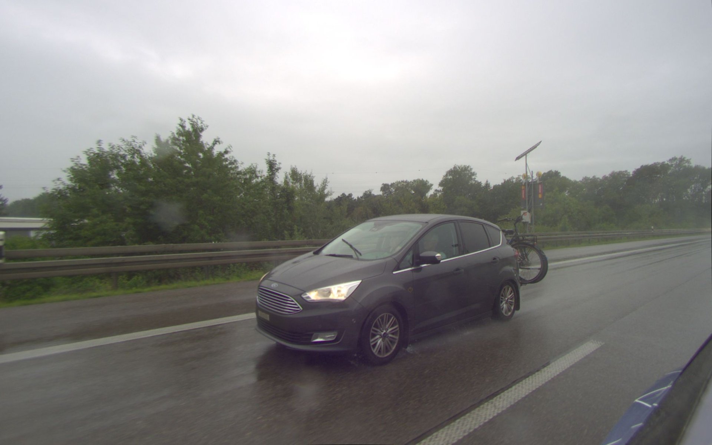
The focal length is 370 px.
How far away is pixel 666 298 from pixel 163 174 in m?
16.4

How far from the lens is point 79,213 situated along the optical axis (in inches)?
512

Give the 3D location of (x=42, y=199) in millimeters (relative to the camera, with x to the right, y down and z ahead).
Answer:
(-12114, -717, 14432)

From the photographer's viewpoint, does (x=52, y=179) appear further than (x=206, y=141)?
Yes

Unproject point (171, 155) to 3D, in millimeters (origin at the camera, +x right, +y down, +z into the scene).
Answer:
(-7985, -2703, 16393)

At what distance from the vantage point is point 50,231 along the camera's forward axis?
14455 mm

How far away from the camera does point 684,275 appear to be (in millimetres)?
10073

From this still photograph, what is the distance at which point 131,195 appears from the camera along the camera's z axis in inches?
576

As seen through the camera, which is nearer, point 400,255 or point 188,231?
point 400,255

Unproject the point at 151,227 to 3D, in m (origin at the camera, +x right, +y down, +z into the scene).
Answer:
(-8.82, 0.39, 16.24)

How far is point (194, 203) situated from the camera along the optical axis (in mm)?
13998

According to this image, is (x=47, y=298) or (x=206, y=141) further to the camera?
(x=206, y=141)

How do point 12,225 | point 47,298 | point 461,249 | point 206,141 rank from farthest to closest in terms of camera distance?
1. point 12,225
2. point 206,141
3. point 47,298
4. point 461,249

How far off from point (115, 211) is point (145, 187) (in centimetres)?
159

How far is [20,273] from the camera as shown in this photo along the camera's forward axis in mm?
6825

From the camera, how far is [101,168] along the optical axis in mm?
13776

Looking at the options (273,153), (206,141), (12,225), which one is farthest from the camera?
(12,225)

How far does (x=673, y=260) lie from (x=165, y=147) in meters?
20.0

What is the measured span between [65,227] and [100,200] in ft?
9.95

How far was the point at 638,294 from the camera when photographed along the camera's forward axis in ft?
24.7

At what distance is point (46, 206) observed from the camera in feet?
47.6

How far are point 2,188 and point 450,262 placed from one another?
78.6 meters

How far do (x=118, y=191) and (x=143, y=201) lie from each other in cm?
201
